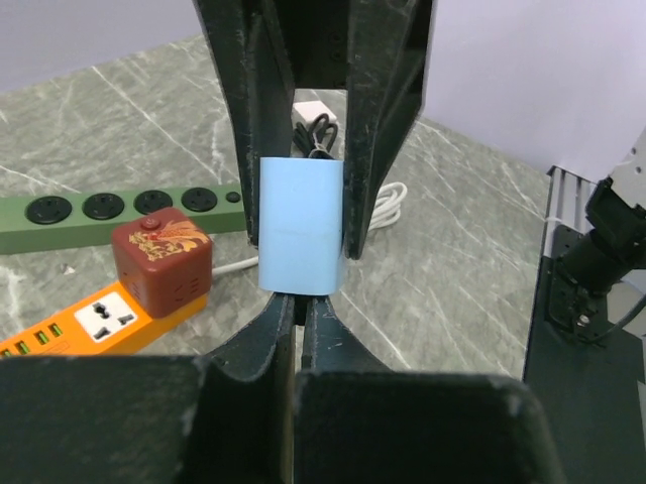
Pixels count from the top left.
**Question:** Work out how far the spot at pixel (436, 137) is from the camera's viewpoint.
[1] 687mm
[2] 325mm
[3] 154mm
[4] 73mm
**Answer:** 1

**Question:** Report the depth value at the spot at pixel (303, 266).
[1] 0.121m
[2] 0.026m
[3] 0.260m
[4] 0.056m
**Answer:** 1

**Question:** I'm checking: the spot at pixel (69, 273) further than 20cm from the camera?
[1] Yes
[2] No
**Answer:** 1

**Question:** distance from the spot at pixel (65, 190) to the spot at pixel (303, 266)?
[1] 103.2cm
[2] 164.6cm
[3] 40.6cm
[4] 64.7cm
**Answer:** 3

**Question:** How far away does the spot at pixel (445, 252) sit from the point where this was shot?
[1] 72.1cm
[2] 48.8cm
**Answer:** 2

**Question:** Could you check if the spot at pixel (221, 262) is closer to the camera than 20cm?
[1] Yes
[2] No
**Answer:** 2

